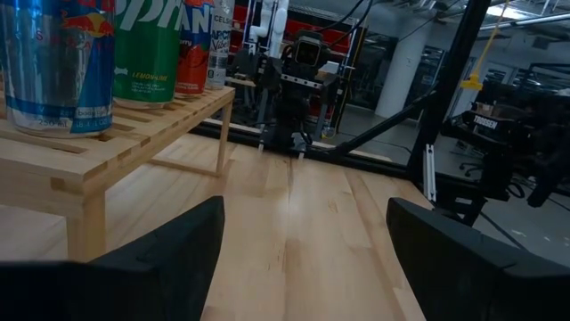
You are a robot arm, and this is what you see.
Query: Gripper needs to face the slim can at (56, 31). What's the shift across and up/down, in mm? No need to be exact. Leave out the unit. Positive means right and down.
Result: -128, -69
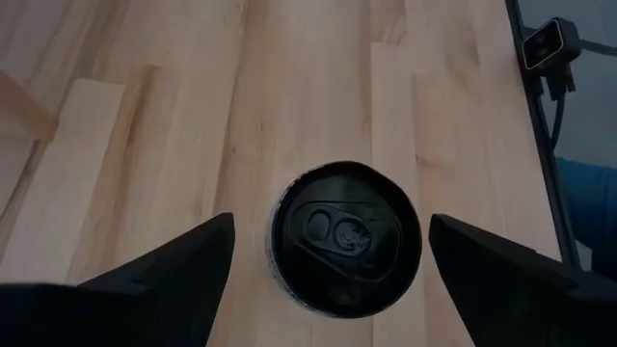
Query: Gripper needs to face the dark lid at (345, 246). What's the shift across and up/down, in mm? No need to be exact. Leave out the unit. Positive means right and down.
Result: 2, 5
